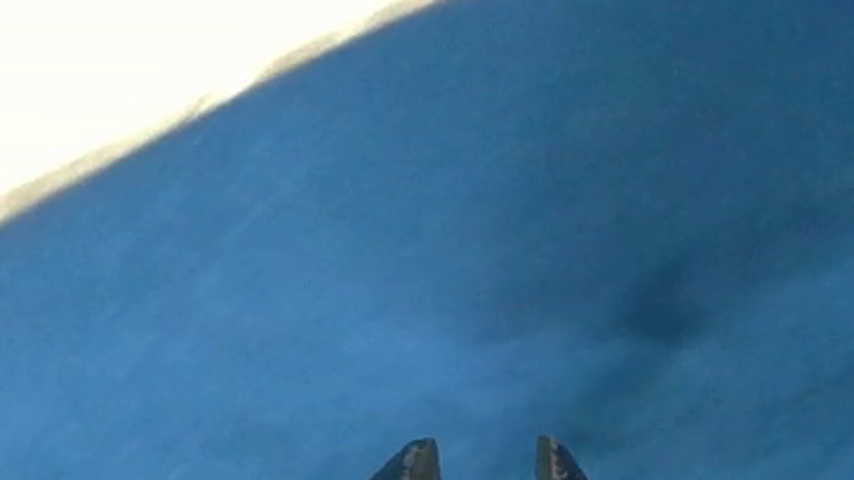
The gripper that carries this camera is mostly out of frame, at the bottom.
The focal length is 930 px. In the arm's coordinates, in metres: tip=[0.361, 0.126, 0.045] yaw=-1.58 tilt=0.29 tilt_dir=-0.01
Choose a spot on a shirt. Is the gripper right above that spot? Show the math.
Shirt: at (805, 262)
Where the gripper would land: (490, 365)
Gap right in the picture ≈ 0.056 m
Gap up in the picture ≈ 0.021 m
Picture right, in the arm's axes = (cos(yaw), sin(yaw)) = (cos(-1.58), sin(-1.58)) = (-0.009, -1.000)
Picture up, in the arm's axes = (-sin(yaw), cos(yaw)) = (1.000, -0.009)
Move = gap right * picture right + gap up * picture up = 0.056 * (-0.009, -1.000) + 0.021 * (1.000, -0.009) = (0.020, -0.056) m
New position = tip + move = (0.361, 0.126) + (0.020, -0.056) = (0.381, 0.070) m
Distance to move = sqrt(0.020^2 + (-0.056)^2) = 0.059 m
Lined up (within 0.02 m)? 0.059 >= 0.02, so no
